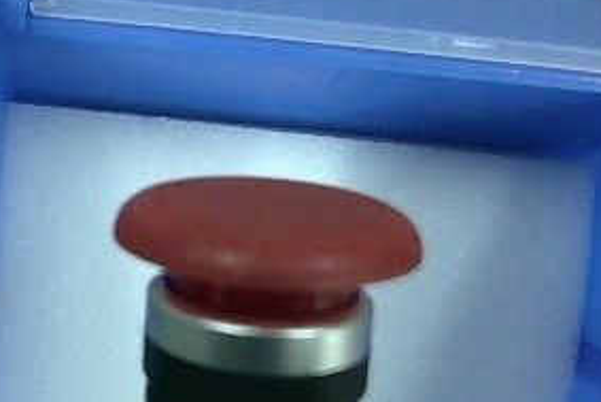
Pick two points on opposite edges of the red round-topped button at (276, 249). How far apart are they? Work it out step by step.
Physical size ≈ 4.4 cm
Edge pixels: (114, 237), (419, 260)
Size in pixels = sqrt((419 - 114)^2 + (260 - 237)^2) = 306 px
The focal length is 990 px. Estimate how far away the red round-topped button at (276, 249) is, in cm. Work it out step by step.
Depth = focal length * physical size / size in pixels = 990 * 4.4 / 306 = 14.2 cm
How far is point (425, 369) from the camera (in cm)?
29.3
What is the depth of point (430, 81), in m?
0.250
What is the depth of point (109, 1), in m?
0.239
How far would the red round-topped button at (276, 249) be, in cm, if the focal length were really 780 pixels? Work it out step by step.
Depth = focal length * physical size / size in pixels = 780 * 4.4 / 306 = 11.2 cm
